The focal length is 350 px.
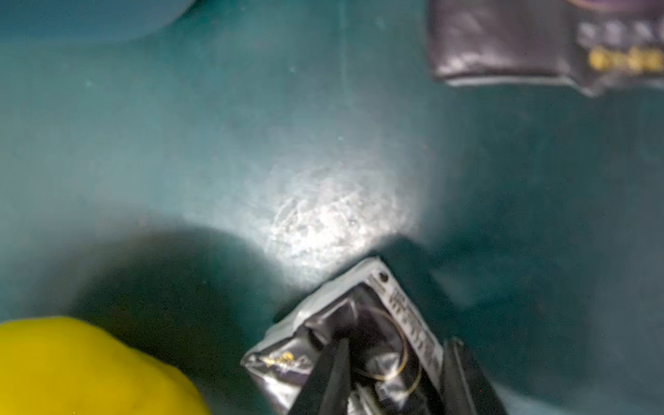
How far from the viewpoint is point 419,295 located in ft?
0.32

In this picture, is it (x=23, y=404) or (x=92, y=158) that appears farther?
(x=92, y=158)

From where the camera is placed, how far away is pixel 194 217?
12.1cm

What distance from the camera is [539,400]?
3.73 inches

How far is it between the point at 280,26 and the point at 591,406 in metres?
0.12

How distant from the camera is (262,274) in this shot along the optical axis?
0.384 ft

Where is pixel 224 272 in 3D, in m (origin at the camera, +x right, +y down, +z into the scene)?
(-0.034, 0.019, 0.123)

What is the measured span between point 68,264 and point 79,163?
0.04 meters

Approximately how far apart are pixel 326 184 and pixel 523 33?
0.06 metres

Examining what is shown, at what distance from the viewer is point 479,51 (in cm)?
5.7

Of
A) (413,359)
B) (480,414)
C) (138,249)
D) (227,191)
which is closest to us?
(480,414)

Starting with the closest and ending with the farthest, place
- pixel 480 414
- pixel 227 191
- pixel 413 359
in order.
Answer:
pixel 480 414 → pixel 413 359 → pixel 227 191

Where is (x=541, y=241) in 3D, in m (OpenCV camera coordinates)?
(0.052, 0.008, 0.082)

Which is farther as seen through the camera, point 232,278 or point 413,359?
point 232,278

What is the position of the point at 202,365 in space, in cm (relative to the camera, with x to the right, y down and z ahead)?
(-4.5, 5.1, 13.9)

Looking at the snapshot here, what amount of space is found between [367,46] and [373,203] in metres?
0.04

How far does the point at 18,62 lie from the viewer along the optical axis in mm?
129

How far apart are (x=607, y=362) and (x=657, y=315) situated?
0.02 m

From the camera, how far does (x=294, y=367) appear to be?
9.9 cm

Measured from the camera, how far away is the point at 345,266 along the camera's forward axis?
105mm

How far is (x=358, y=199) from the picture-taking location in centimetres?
9.7

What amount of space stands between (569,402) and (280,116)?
0.351ft
